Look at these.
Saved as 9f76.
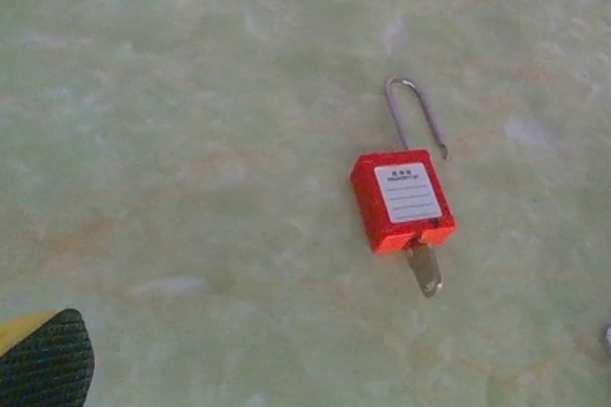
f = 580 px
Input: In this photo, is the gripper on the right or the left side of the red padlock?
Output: left
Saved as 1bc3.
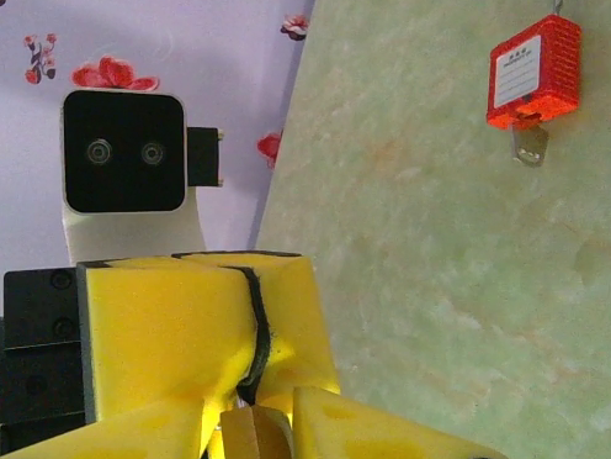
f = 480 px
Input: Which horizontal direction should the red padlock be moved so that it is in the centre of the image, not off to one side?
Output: left
